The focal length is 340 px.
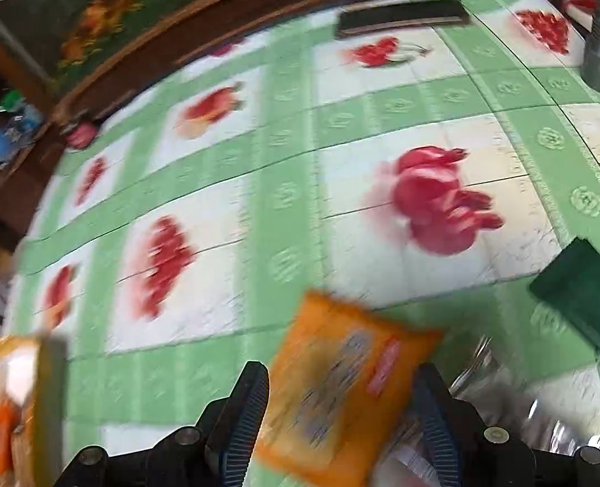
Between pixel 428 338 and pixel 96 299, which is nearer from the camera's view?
pixel 428 338

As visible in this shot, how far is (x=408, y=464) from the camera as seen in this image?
13.2 cm

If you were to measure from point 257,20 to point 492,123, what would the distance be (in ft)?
3.442

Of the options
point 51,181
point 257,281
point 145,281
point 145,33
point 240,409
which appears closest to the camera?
point 240,409

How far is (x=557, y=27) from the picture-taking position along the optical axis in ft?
0.782

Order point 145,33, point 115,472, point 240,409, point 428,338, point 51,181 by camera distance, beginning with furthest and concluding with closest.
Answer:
point 145,33 > point 51,181 > point 428,338 > point 240,409 > point 115,472

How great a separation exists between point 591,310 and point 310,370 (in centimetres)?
14.9

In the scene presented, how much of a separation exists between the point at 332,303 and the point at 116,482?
13.2 cm

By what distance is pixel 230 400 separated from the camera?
93 millimetres

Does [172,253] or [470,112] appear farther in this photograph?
[172,253]

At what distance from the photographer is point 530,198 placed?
0.175 metres

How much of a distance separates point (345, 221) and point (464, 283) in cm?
8.3

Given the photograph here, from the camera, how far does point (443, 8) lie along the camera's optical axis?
1.023ft

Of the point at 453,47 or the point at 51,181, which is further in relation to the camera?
the point at 51,181

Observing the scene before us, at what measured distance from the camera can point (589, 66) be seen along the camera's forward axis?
0.194 metres

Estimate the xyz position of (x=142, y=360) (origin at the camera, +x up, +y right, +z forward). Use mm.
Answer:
(-83, -120, 226)

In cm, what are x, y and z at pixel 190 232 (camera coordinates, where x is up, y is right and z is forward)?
(1.0, -8.8, 26.7)

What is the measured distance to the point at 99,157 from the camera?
452mm

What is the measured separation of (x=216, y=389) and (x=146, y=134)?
35.5cm

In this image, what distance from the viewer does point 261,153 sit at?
0.928 feet

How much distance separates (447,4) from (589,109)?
22.9 cm

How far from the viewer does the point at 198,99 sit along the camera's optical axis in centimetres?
39.5

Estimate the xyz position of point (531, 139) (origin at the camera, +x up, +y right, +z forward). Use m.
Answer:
(0.079, 0.159, 0.195)
